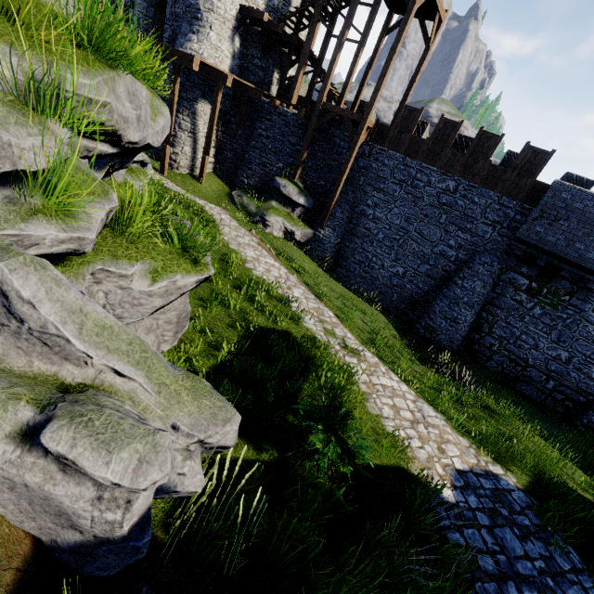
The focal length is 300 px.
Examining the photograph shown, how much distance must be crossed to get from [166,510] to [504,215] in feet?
54.6

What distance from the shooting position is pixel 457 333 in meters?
15.0

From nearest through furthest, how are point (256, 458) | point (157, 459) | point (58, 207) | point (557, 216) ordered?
1. point (157, 459)
2. point (58, 207)
3. point (256, 458)
4. point (557, 216)

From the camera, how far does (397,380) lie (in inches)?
320

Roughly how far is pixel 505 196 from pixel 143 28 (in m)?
24.3

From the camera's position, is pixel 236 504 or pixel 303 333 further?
pixel 303 333

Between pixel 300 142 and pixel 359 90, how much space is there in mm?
5287

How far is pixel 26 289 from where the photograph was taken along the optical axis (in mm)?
2117

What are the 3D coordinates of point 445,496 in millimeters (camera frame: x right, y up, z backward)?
(2733, -3653, -5449)

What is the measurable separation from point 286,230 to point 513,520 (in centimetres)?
1555

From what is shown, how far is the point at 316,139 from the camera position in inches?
699

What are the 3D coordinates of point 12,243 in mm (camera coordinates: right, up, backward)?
(-2178, 409, -2273)

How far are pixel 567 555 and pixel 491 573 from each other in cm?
205

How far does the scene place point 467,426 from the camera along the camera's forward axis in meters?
7.52

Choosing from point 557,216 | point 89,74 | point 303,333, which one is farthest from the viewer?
point 557,216

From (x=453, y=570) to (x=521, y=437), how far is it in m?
5.20

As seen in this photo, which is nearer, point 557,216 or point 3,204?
point 3,204

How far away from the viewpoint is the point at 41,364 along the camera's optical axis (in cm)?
237

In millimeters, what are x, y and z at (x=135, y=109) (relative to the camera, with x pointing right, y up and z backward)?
(-2560, 2971, -4695)

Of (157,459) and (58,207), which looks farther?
(58,207)

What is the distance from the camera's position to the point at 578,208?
12.2 m

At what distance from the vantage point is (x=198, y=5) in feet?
53.2

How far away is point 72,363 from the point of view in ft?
7.89
